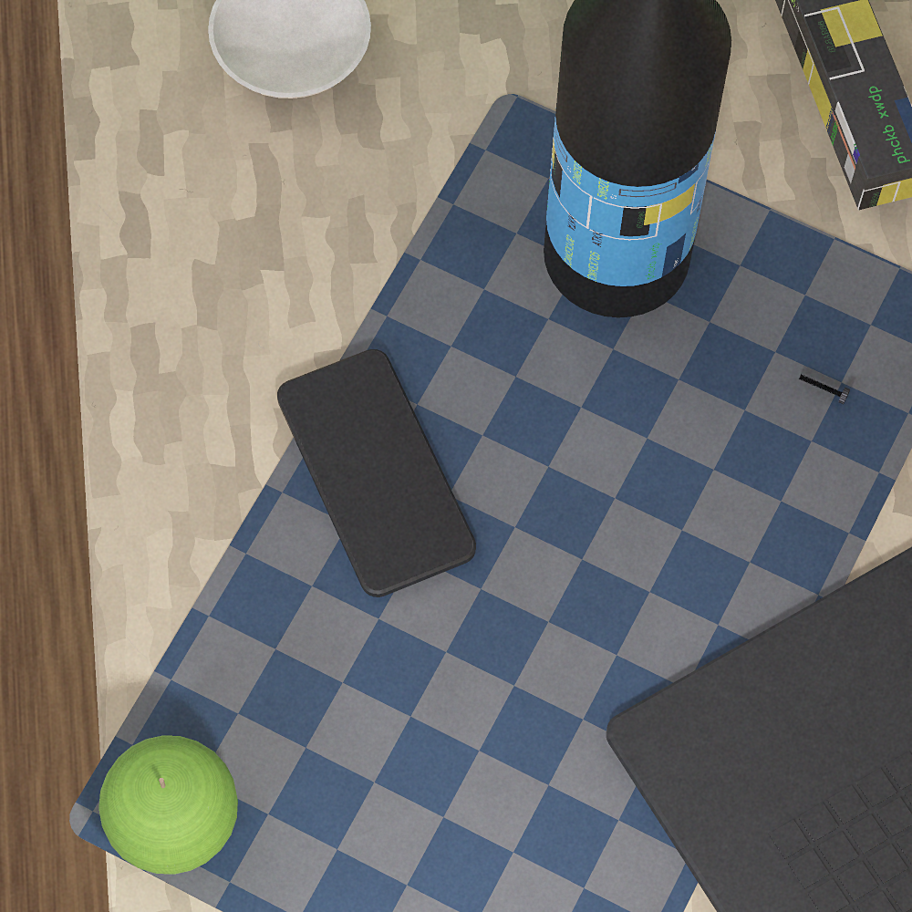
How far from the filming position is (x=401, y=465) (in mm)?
1544

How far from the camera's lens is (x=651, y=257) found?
1.531 m

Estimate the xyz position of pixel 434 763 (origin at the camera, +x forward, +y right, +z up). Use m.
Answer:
(1.481, -0.012, -0.169)

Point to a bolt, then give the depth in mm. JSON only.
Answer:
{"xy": [827, 388], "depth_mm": 1570}

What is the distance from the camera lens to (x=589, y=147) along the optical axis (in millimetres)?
1434

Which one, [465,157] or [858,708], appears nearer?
[858,708]

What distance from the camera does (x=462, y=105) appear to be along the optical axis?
5.426 ft

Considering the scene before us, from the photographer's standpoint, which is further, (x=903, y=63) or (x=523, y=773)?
(x=903, y=63)

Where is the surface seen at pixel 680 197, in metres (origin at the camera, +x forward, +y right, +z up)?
(1.480, 0.123, 0.142)

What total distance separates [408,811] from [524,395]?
26.0 centimetres

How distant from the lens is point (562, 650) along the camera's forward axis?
59.39 inches

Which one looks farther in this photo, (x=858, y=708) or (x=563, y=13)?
(x=563, y=13)

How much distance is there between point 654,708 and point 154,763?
10.92 inches

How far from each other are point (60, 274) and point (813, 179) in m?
1.014

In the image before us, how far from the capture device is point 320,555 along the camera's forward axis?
1.530 meters

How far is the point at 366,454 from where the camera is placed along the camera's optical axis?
154.7 centimetres

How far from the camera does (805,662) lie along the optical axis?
149.5cm

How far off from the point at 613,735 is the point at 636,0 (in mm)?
402
